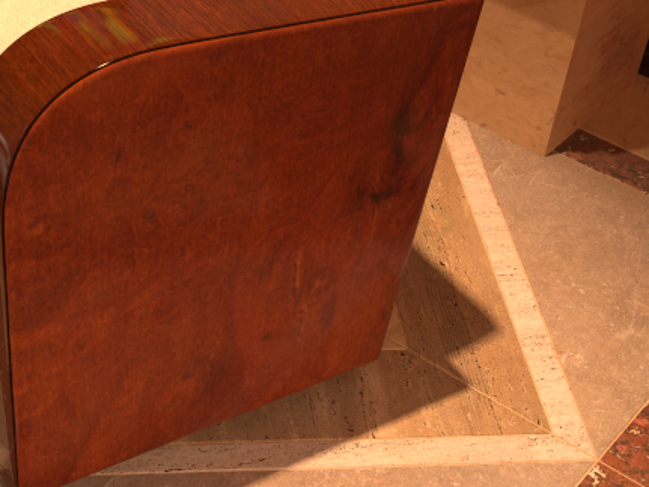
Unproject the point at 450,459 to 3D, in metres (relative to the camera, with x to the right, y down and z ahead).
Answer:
(0.16, 0.27, 1.69)

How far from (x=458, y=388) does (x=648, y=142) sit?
0.74 metres

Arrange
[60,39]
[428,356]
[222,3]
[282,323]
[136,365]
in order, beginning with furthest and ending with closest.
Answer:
[428,356] > [282,323] > [136,365] > [222,3] > [60,39]

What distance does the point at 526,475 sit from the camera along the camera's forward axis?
168 centimetres

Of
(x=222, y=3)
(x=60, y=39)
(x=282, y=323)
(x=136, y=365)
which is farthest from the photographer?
(x=282, y=323)

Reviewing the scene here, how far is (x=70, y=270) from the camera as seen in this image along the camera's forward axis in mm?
1332

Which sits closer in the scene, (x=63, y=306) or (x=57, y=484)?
(x=63, y=306)

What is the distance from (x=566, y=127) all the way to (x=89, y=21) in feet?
3.90

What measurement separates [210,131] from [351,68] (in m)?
0.17

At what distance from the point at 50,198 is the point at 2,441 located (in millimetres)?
353

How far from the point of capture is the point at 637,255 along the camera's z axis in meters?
2.07

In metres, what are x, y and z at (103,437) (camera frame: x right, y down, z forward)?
(-0.25, 0.22, 1.52)

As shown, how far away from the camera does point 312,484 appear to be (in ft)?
5.35

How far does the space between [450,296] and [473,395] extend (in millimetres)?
201

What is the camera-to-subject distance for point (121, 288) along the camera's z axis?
139cm

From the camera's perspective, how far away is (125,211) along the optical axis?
1332 mm

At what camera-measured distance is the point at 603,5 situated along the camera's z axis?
2.14 meters

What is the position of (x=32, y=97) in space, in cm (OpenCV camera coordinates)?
(-27, -13, 122)

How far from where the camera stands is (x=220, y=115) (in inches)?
52.4

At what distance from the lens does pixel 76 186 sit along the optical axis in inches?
50.2

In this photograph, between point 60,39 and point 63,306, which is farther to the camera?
point 63,306

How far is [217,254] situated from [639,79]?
1.28 m
